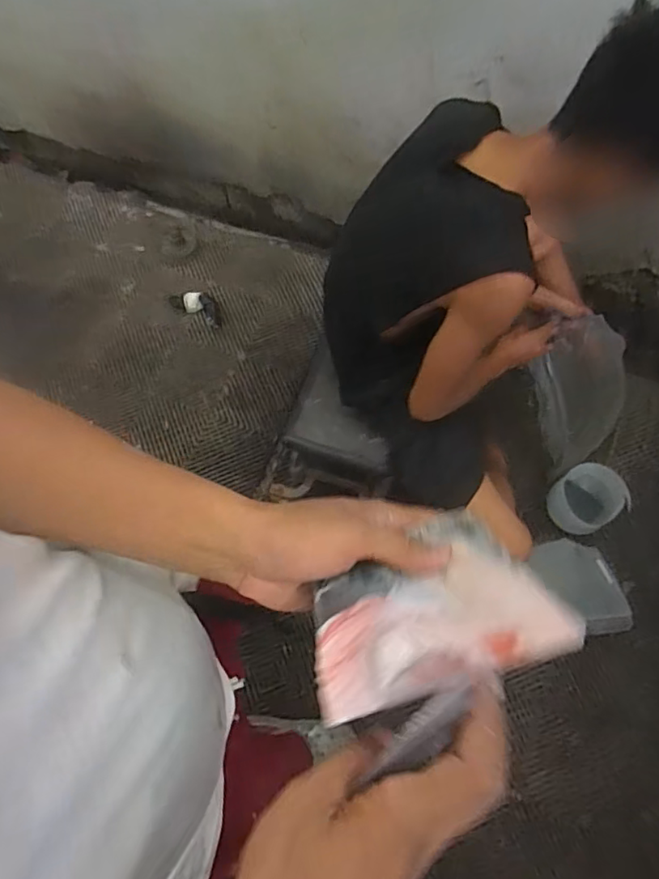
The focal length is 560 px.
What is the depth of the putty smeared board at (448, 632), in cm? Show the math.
Endpoints: (318, 704), (583, 619)
True size ≈ 16.4 cm
Size in the image = sqrt((583 - 318)^2 + (704 - 619)^2) = 278 px
Depth = focal length * true size / size in the image = 560 * 16.4 / 278 = 33.0 cm
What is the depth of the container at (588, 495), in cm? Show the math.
Endpoints: (555, 525), (618, 474)
True size ≈ 20.2 cm
Size in the image = sqrt((618 - 555)^2 + (525 - 474)^2) = 81 px
Depth = focal length * true size / size in the image = 560 * 20.2 / 81 = 139.7 cm
